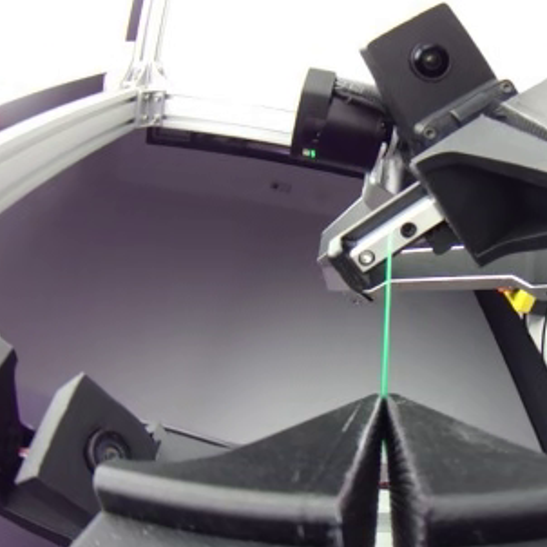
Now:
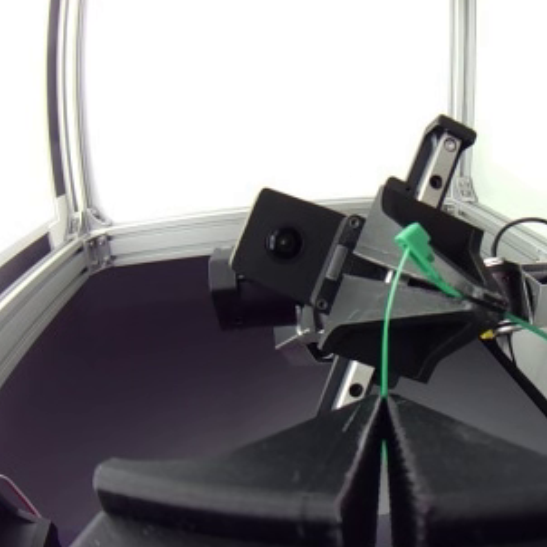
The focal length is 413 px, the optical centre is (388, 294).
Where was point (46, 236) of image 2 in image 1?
[102, 75]
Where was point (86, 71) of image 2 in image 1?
out of view
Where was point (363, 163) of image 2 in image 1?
hidden
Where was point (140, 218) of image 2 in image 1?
[204, 86]
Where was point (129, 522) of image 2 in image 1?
on the gripper
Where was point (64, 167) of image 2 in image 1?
[142, 14]
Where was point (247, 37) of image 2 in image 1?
out of view
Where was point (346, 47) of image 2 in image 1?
out of view
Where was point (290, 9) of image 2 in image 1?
out of view
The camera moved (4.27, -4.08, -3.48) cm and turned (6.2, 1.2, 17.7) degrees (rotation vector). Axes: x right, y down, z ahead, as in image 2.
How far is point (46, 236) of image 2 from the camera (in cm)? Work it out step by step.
Same point in image 1: (102, 75)
Lens distortion: too large to triangulate
Depth ≈ 51.7 cm
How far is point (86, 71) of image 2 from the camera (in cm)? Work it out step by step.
Same point in image 1: out of view, so can't triangulate
Depth ≈ 52.9 cm
